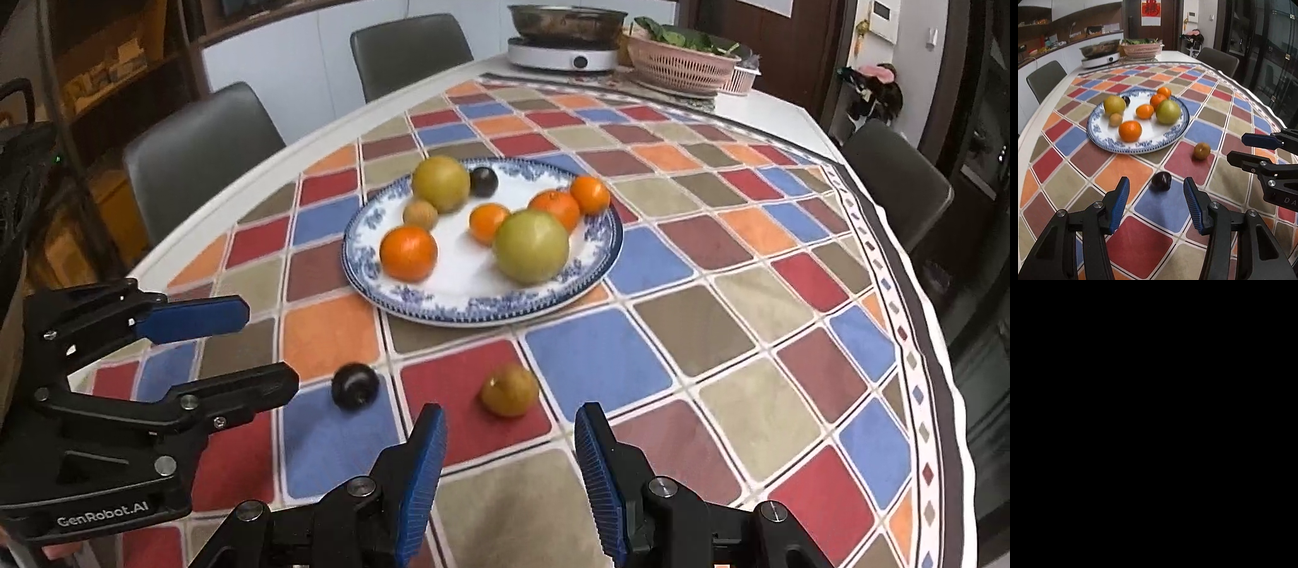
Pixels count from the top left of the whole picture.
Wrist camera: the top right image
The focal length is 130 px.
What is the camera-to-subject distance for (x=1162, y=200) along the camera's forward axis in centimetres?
16.2

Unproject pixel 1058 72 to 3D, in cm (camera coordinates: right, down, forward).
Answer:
(-69.7, -48.7, 64.9)

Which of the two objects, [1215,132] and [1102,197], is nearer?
[1102,197]

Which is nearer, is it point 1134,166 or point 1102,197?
point 1102,197

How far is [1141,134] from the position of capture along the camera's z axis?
9.52 inches

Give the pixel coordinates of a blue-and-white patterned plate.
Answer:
(1171, 133)

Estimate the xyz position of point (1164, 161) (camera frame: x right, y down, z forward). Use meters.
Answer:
(0.010, 0.034, 0.205)

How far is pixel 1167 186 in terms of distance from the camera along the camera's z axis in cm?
16.1

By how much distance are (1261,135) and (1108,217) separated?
184mm

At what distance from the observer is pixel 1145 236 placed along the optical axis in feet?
0.42

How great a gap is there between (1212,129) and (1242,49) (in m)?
2.88

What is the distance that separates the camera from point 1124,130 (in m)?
0.21

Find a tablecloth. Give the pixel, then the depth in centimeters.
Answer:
[1123,170], 19.3 centimeters

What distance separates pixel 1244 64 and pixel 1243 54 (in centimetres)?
77.5

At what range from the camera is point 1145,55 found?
2.136ft

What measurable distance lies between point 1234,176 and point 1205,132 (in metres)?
0.10

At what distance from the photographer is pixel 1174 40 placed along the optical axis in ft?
6.12

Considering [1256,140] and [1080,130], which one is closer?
[1256,140]

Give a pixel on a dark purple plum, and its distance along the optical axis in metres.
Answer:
(1161, 181), 0.160 metres

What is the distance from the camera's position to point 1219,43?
136.0 cm
